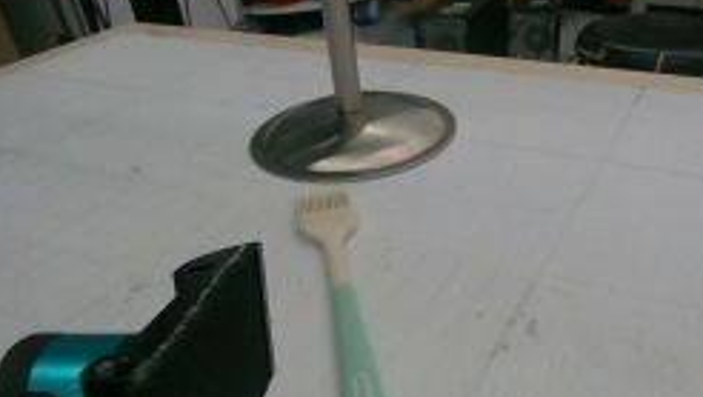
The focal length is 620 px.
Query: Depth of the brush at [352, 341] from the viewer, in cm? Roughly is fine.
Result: 27cm.
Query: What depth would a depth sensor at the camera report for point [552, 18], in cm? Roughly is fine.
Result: 182cm.
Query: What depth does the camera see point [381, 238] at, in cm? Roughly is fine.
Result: 34cm.
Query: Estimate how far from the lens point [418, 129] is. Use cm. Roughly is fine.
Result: 44cm.
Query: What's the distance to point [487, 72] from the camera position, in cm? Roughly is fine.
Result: 54cm.
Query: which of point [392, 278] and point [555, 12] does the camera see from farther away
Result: Point [555, 12].
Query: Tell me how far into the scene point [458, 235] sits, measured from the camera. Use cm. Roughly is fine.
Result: 33cm.
